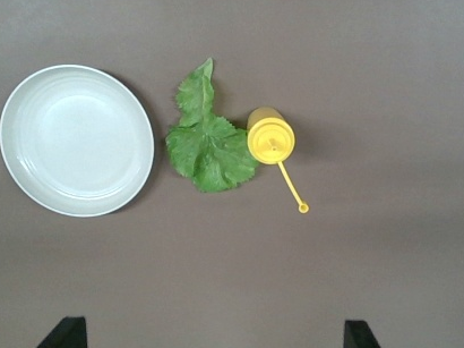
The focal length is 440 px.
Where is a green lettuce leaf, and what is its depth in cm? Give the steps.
Location: (208, 152)
Endpoints: (180, 88), (228, 188)
Size in the image = √((228 − 180)² + (188 − 88)²) = 111 px
True size ≈ 14.3 cm
Depth = focal length × true size ÷ size in the image = 440 × 14.3 ÷ 111 = 56.7 cm
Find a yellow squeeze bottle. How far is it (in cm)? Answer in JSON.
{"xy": [272, 139], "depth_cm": 43.4}
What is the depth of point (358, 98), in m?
0.568
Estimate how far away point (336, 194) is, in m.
0.599
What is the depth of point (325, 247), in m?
0.618
